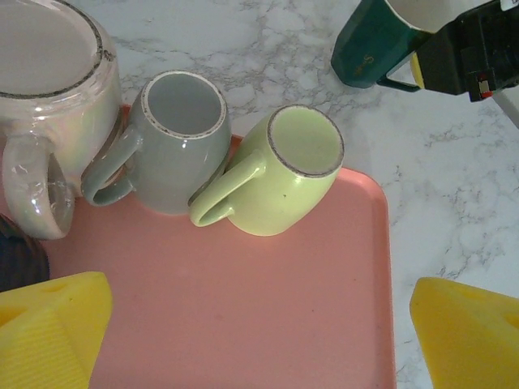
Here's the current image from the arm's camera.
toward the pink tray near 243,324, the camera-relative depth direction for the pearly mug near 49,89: farther
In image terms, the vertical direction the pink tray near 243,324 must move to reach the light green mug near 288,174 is up.
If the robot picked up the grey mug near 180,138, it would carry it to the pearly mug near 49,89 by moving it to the left in the frame.
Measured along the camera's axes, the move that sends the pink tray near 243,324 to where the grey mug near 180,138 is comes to 3.4 centimetres left, 13.8 centimetres up and 6.9 centimetres back.
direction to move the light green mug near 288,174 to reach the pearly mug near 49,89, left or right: left
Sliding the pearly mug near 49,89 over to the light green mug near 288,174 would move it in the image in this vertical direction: down.
